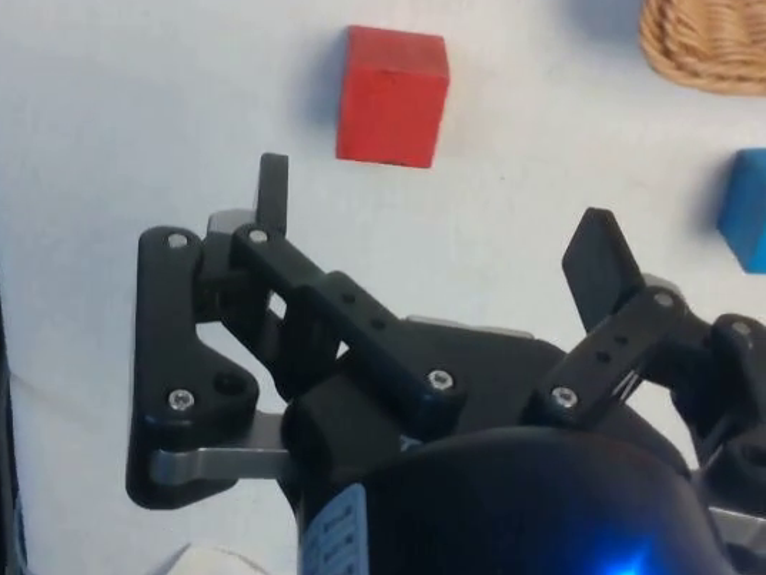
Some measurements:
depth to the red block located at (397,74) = 40.7 centimeters
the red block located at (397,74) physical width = 4.8 centimeters
